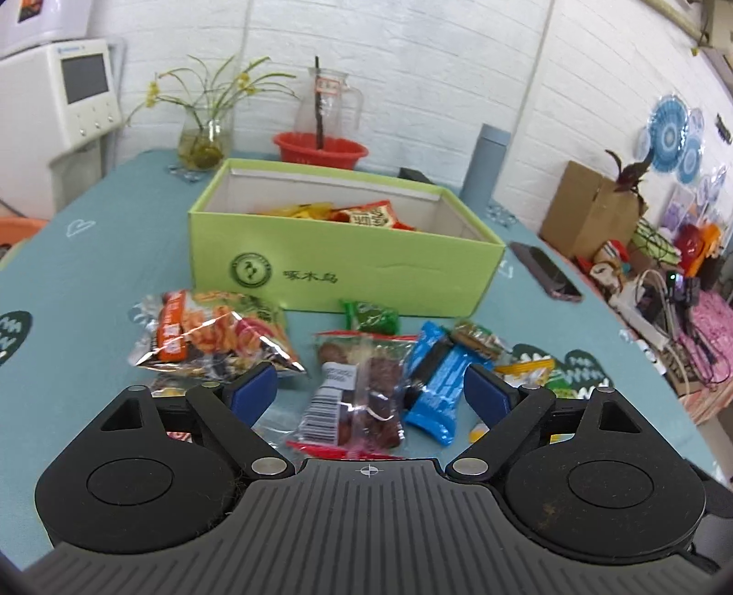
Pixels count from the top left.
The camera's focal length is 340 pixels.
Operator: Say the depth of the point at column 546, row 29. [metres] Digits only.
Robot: 0.587
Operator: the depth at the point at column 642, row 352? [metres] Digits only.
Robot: 0.390
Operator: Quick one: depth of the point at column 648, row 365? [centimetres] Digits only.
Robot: 36.5
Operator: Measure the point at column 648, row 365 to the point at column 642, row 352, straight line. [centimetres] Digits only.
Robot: 3.1
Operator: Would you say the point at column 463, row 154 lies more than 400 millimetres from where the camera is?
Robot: Yes
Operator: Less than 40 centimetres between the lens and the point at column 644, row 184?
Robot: No
